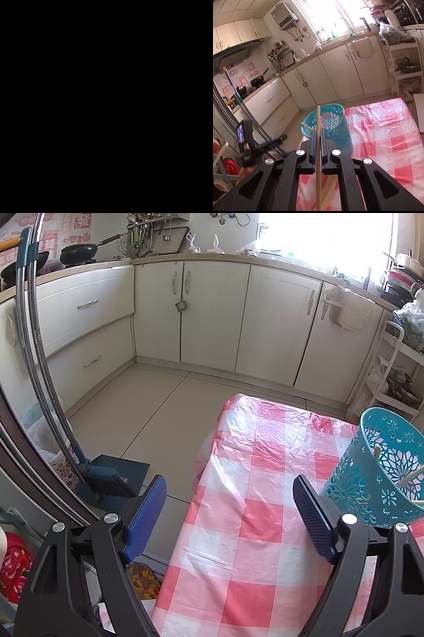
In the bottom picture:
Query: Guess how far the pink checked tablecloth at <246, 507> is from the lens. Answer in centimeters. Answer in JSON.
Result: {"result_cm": 24.3}
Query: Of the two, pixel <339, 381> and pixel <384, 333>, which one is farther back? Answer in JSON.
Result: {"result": "pixel <339, 381>"}
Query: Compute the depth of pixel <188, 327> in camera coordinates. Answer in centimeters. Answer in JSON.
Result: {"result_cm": 108.8}
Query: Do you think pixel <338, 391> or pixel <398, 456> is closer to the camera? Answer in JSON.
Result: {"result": "pixel <398, 456>"}
